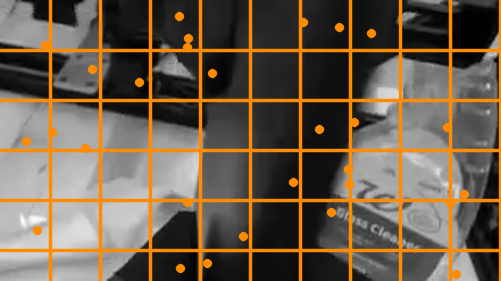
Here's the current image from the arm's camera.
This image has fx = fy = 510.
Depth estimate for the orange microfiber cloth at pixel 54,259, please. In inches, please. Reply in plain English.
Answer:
Its depth is about 13.1 inches.
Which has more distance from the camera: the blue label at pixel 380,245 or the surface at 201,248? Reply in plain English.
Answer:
the blue label at pixel 380,245
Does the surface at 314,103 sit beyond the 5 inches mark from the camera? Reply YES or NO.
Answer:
NO
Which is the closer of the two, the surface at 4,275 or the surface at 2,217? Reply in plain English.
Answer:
Pretty sure it's the surface at 4,275.
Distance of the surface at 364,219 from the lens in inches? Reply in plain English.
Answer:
Maybe 14.6 inches.
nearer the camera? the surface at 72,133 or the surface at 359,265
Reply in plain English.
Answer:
Closer: the surface at 359,265
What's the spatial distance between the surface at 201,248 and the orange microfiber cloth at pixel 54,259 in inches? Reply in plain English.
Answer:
It's about 11.1 inches.
